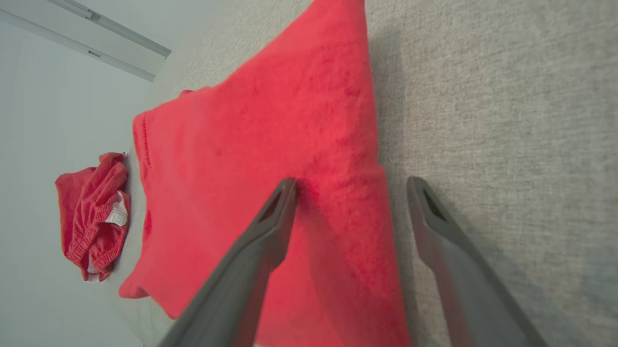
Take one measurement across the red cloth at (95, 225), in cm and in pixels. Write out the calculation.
True span ≈ 19.2 cm
Endpoints: (90, 167), (101, 281)
Span in the image = √((101 − 90)² + (281 − 167)²) = 115 px
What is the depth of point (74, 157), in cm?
82.9
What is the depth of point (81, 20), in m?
0.879
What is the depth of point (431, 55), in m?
0.123
